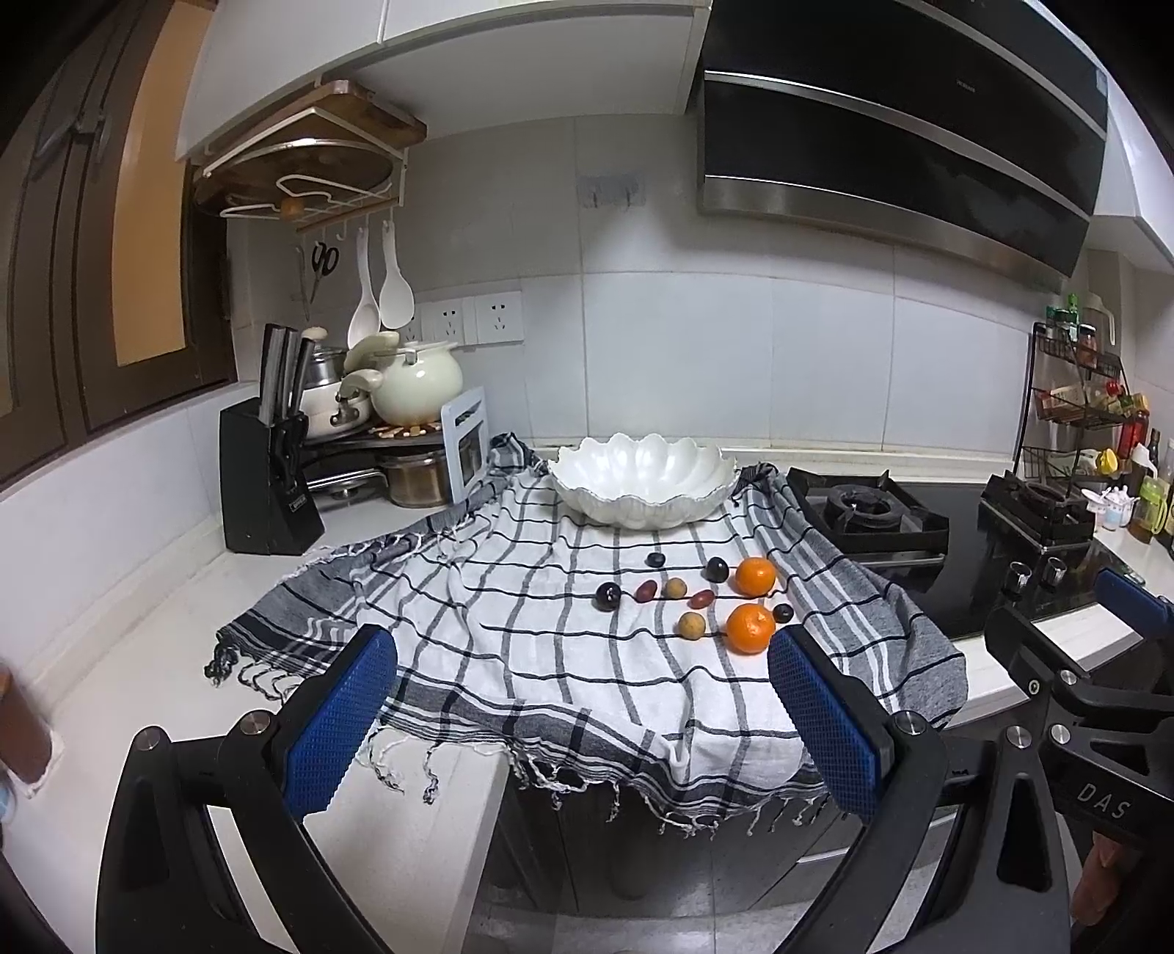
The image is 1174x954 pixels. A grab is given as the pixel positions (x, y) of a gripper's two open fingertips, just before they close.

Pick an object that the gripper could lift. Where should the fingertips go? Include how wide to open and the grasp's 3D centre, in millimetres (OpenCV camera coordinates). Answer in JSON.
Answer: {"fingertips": [[588, 596], [632, 602]], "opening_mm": 47, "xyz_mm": [30, 105, 462]}

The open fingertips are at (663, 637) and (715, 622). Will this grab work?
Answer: Yes

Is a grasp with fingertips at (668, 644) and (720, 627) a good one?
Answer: No

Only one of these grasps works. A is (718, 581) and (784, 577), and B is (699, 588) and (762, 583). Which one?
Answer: A

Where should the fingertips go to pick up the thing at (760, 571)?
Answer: [[721, 579], [787, 590]]

